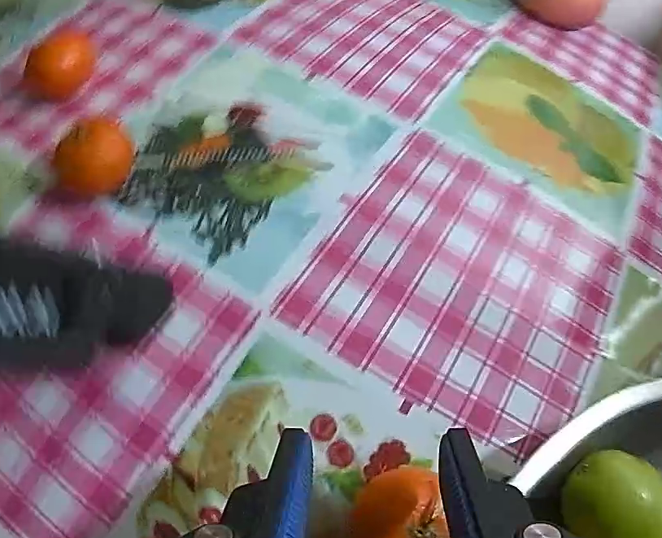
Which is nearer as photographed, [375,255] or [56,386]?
[56,386]

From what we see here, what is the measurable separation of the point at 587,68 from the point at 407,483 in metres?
0.31

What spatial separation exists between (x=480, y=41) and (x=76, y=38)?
242 mm

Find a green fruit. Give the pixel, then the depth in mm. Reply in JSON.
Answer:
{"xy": [621, 508], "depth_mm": 125}

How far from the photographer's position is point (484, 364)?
0.18 m

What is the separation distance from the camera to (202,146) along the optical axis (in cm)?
22.4

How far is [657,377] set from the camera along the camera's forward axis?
0.19 metres

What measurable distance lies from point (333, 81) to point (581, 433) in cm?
20.6

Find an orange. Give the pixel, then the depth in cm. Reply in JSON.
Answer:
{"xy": [402, 532], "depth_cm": 12.2}

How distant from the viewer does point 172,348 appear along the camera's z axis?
0.17 metres

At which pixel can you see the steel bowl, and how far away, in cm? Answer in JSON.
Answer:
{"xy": [657, 398], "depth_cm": 14.6}

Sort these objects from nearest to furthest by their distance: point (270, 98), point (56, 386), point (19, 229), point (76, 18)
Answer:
point (56, 386) → point (19, 229) → point (270, 98) → point (76, 18)

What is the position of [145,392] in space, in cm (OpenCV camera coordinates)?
(-6.6, 4.2, 16.5)

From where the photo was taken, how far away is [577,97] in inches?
10.93

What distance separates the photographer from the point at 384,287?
7.66 inches

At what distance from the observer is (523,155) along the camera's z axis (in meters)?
0.24

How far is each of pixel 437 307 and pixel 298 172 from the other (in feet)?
0.28

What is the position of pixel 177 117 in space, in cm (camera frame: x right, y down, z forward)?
(-7.6, -7.6, 23.3)

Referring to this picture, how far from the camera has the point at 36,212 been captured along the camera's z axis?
7.85 inches

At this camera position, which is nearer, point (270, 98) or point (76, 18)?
point (270, 98)
